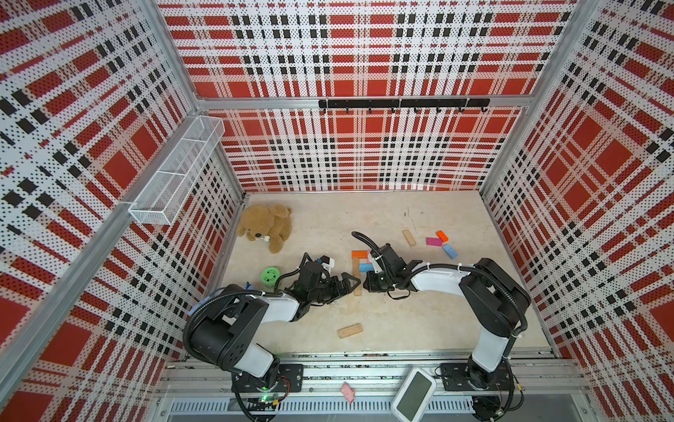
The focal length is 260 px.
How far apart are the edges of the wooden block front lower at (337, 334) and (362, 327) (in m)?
0.08
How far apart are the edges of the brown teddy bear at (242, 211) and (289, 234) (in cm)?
22.3
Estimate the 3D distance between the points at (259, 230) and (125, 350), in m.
0.46
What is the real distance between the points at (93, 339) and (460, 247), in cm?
111.8
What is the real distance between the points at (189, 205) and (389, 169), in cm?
82.1
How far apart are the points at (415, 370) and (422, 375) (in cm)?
2.2
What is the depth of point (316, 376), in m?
0.76
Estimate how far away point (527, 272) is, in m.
0.98
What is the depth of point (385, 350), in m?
0.81
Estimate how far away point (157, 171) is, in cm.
70.1
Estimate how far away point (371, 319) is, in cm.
86.2
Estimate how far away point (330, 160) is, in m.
1.15
